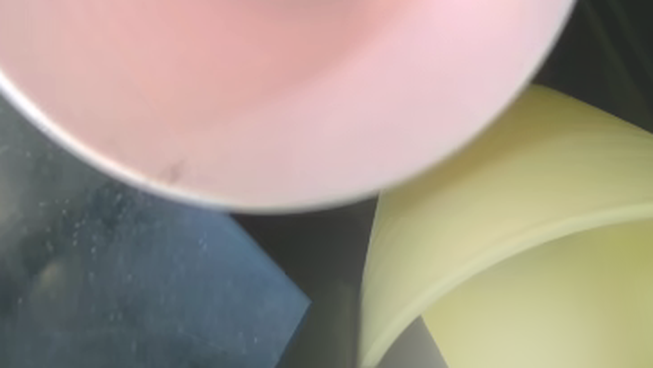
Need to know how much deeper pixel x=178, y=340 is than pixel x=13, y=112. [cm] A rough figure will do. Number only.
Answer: 3
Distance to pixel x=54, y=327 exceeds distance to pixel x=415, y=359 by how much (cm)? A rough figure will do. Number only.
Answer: 12
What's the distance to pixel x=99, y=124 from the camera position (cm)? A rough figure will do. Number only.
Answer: 7
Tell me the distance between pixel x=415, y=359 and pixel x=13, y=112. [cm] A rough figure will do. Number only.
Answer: 14
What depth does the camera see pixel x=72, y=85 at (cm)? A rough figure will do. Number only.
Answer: 7
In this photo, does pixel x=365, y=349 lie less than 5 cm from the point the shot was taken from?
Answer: no
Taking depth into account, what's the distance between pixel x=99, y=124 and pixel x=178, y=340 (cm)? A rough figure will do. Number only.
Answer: 14
